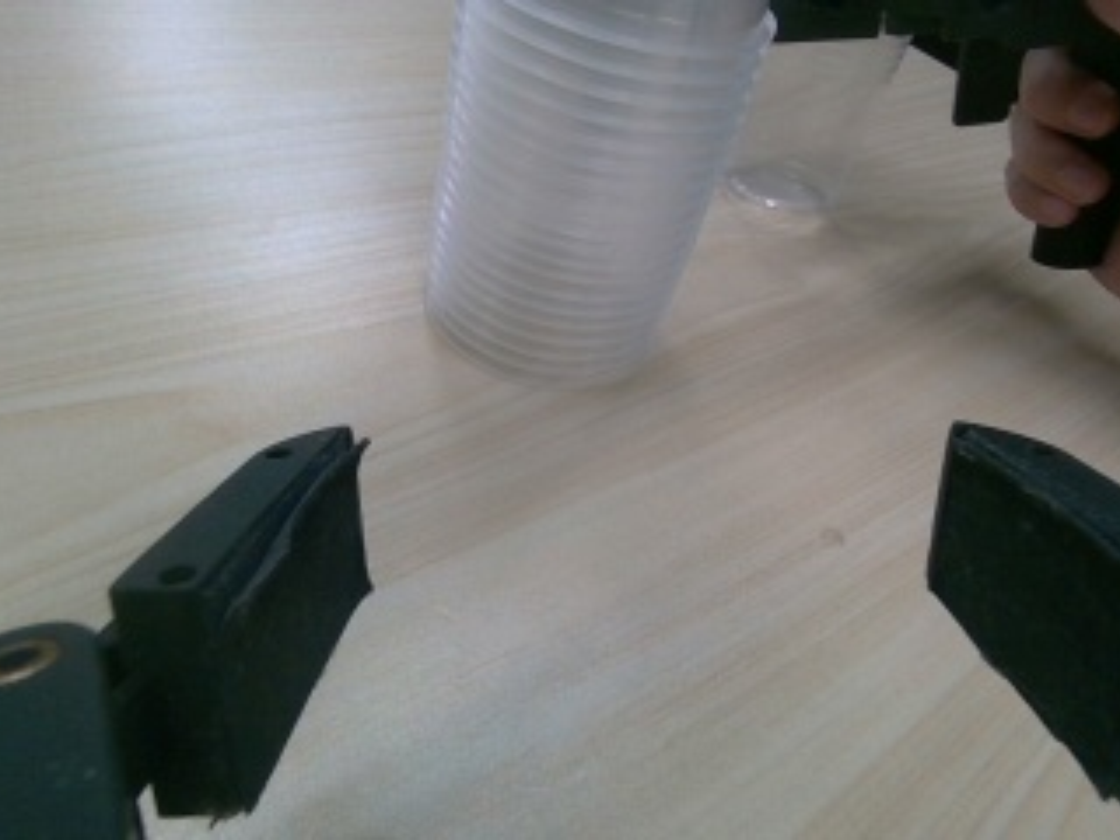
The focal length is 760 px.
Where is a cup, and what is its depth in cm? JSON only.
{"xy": [596, 85], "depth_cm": 15.0}
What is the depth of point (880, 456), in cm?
22.0
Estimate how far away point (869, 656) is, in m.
0.17
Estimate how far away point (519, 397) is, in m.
0.20
